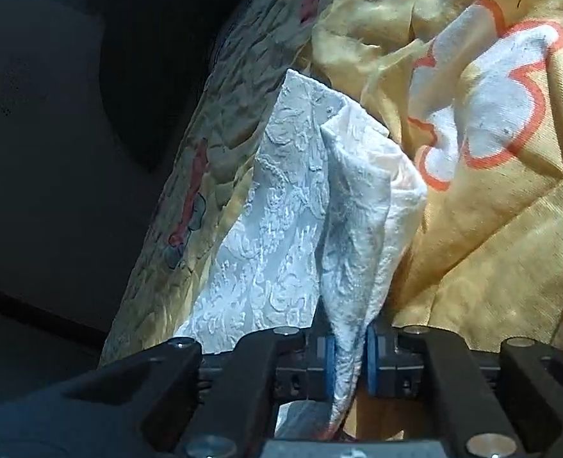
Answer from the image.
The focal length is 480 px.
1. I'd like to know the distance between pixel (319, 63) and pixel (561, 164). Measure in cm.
17.0 cm
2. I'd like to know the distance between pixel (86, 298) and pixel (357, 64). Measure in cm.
175.4 cm
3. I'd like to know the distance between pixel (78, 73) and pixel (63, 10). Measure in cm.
21.3 cm
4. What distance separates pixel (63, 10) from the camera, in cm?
130.0 cm
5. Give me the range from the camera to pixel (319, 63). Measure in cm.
24.9 cm
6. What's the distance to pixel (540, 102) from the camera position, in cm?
11.1 cm
